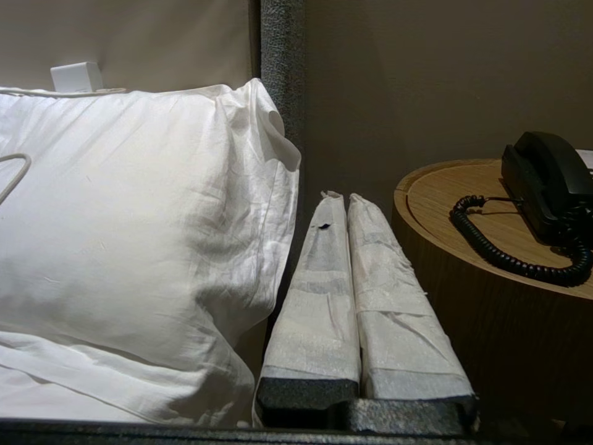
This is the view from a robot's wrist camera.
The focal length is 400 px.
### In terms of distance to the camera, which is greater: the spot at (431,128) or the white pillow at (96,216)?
spot at (431,128)

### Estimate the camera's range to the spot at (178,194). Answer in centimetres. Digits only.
39.2

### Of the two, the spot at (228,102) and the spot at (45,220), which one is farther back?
spot at (228,102)

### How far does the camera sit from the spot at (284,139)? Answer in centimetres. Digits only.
51.9

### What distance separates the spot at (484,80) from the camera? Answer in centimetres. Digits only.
74.4

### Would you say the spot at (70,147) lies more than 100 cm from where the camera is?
No.

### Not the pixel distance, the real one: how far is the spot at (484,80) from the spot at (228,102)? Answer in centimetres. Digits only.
49.5

